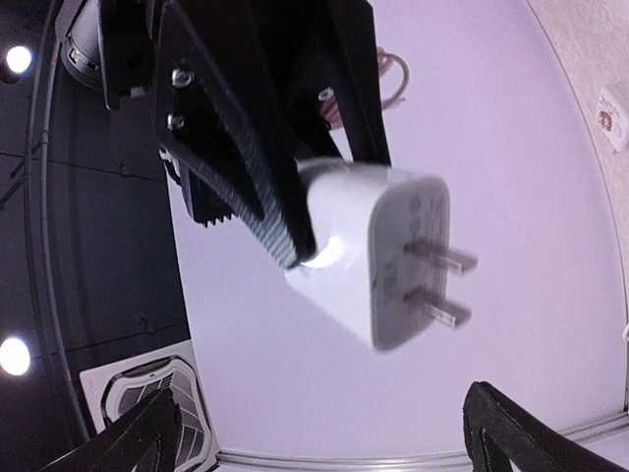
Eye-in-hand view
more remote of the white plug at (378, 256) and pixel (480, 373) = pixel (480, 373)
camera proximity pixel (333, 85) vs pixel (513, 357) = pixel (333, 85)
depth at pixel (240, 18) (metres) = 0.071
